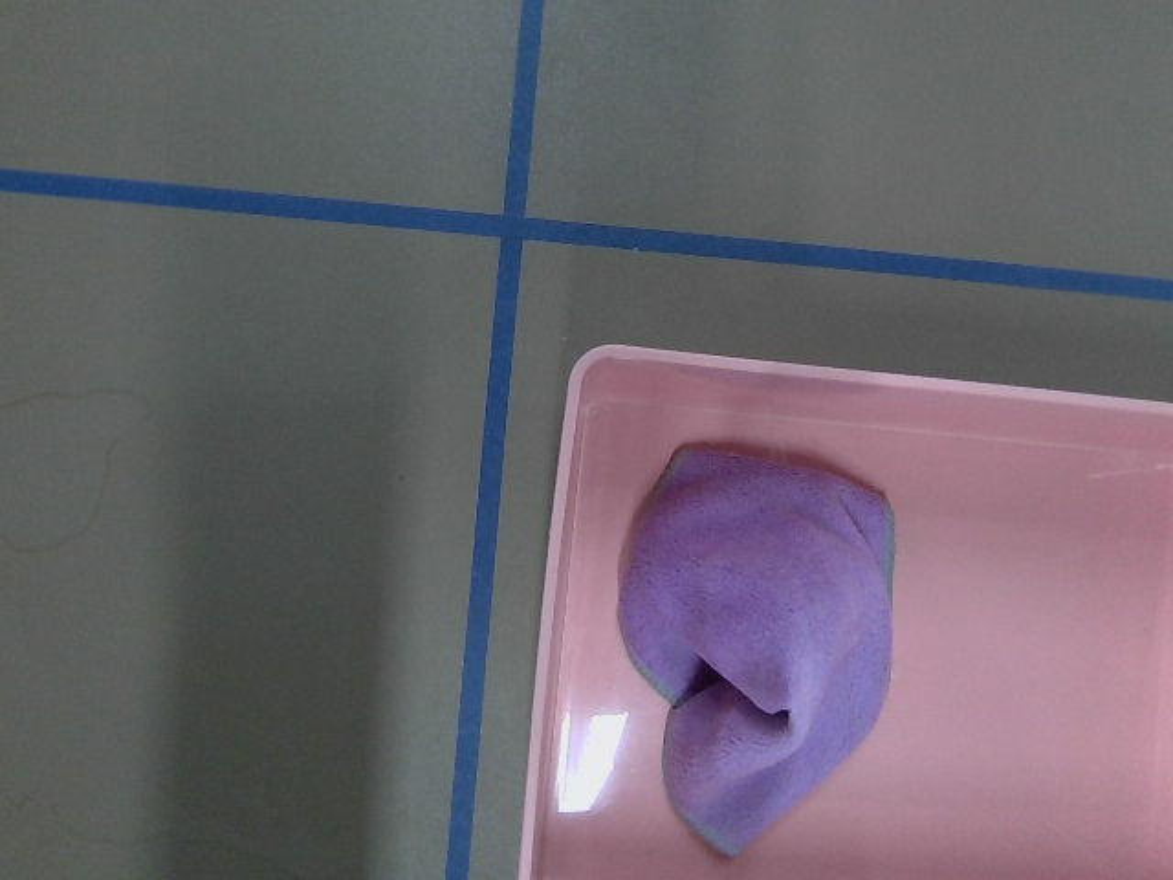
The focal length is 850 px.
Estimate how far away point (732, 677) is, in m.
0.320
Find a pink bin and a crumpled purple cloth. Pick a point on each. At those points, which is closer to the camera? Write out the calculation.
Pink bin: pixel (587, 552), depth ≈ 38.1 cm
Crumpled purple cloth: pixel (761, 626), depth ≈ 30.2 cm
Depths: 30.2 < 38.1
Closer to the camera: crumpled purple cloth
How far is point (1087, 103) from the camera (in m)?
0.401
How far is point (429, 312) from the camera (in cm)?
38.3
